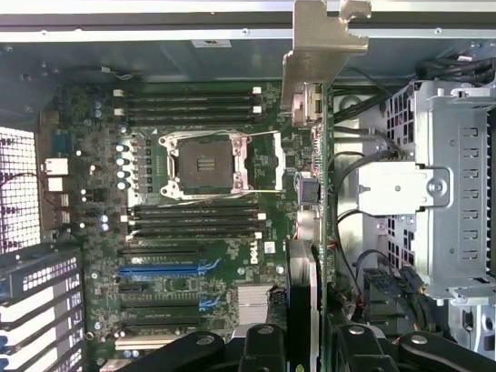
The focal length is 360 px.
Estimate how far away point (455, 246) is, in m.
0.331
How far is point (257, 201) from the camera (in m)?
0.402
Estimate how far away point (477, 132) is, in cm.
32.7
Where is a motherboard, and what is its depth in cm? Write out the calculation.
Location: (188, 186)
Opposite edges: (169, 84), (225, 337)
Apparent size = √((225 - 169)² + (337 - 84)²) = 259 px
True size ≈ 29.2 cm
Depth = focal length · true size / apparent size = 360 · 29.2 / 259 = 40.6 cm
